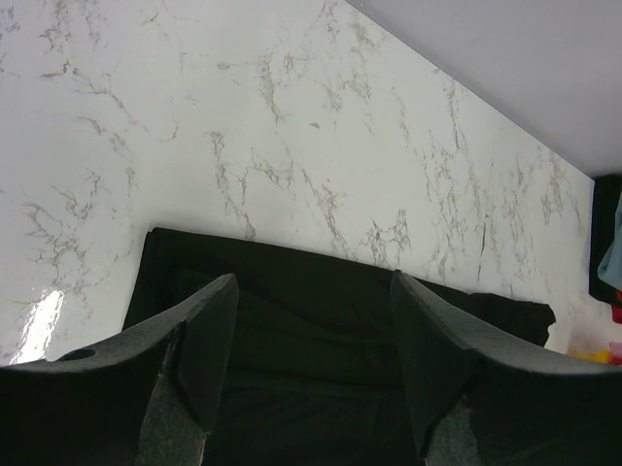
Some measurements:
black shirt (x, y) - (x=311, y=340)
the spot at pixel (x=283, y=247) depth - 15.0 inches
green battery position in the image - not visible
